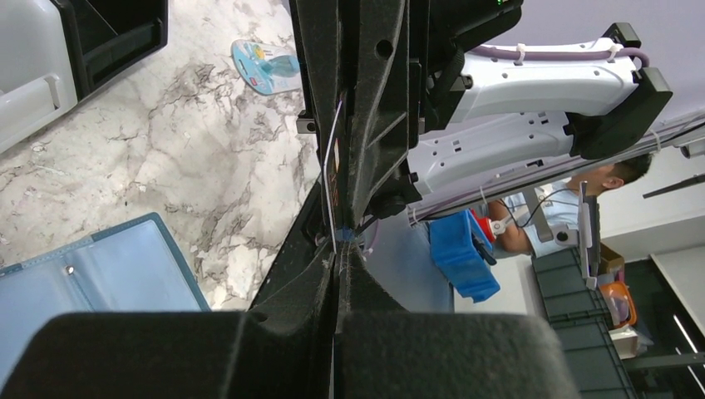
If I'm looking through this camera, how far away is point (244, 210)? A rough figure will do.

Estimated at 40 cm.

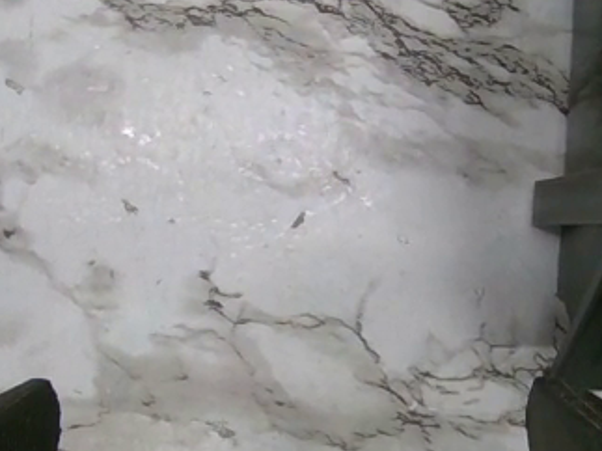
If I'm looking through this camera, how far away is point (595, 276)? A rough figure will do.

Estimated at 20 cm.

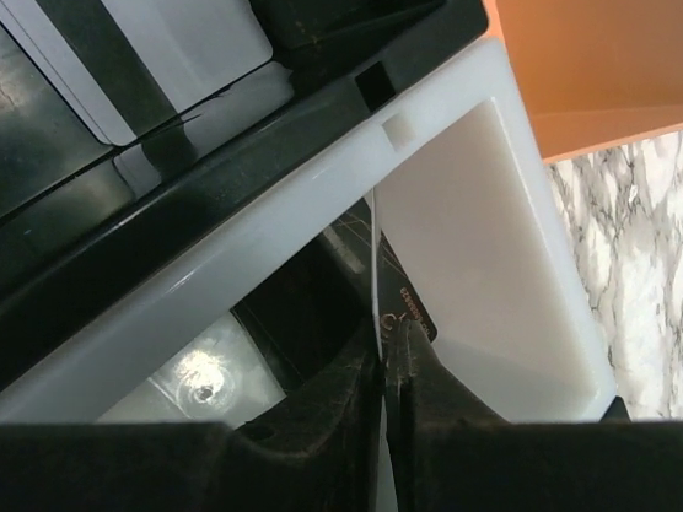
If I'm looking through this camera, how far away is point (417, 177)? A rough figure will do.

Estimated at 15 cm.

